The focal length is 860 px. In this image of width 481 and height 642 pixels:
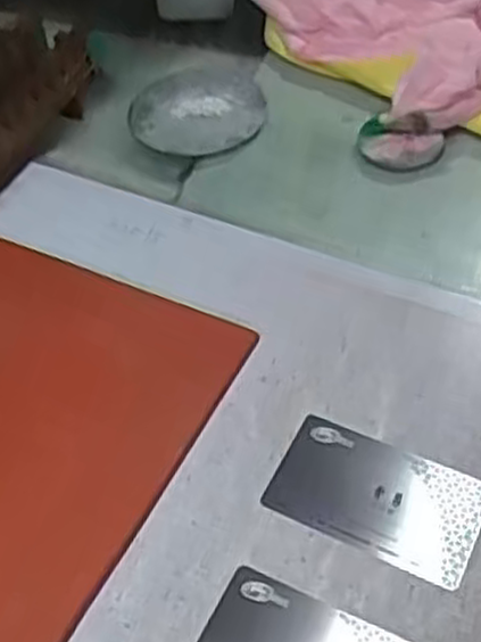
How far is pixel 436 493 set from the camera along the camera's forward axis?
36.3 centimetres

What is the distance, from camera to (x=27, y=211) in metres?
0.498

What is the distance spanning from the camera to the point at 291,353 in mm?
415

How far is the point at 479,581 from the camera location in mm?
338

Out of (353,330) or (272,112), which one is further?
(272,112)

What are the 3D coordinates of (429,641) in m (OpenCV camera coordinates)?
(0.072, 0.122, 0.325)

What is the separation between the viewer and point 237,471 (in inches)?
14.76

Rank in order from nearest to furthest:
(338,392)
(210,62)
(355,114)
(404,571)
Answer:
(404,571) → (338,392) → (355,114) → (210,62)

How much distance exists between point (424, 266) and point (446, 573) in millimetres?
169

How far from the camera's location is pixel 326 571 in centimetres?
34.5

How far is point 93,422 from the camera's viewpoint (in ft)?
1.317

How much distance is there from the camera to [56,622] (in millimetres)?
341

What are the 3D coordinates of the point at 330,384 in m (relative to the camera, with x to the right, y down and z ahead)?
(0.042, 0.030, 0.403)

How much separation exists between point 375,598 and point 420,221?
21.5 centimetres

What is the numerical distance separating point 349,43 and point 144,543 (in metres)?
0.357

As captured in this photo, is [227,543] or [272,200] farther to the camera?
[272,200]

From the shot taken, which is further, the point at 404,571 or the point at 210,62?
the point at 210,62

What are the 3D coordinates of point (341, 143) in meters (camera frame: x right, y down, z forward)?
(0.061, -0.107, 0.514)

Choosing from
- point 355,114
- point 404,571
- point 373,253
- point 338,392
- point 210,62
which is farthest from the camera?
point 210,62

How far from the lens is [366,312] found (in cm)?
42.7

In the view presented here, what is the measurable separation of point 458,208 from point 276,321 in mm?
130

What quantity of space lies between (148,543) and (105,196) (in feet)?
0.716

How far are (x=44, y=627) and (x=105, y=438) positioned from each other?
0.087 metres
